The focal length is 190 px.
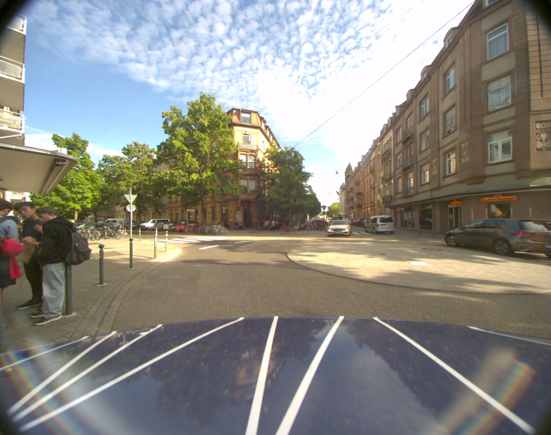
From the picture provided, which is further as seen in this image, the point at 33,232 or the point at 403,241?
the point at 403,241

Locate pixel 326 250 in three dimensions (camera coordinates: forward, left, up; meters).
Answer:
(9.25, -2.39, -1.49)

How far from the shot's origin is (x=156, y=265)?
23.7ft

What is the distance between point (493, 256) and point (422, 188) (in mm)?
15734

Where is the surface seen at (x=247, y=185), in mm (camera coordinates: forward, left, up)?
(28488, 4217, 4966)

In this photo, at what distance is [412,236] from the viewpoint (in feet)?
55.8

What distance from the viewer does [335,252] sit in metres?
8.51

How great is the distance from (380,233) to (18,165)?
22.1 m

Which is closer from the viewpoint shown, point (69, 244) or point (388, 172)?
point (69, 244)

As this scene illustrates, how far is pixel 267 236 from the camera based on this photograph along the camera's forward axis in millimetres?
18594

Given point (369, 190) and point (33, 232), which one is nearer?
point (33, 232)

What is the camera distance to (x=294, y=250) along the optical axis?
9.73 meters

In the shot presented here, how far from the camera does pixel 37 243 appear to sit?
2715 mm

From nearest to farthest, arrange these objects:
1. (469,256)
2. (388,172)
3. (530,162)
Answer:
(469,256), (530,162), (388,172)

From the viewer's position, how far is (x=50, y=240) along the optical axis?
9.28 feet

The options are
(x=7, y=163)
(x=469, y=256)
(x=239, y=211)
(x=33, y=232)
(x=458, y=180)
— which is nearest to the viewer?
(x=33, y=232)

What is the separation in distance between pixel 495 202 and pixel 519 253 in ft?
29.3

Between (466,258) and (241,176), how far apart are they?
2191 centimetres

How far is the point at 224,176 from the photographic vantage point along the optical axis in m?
24.5

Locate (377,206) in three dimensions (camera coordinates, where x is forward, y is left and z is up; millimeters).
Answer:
(38417, -20051, 2660)

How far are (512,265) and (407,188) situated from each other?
21.3m

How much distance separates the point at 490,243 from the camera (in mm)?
7771

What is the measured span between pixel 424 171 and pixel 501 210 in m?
7.04
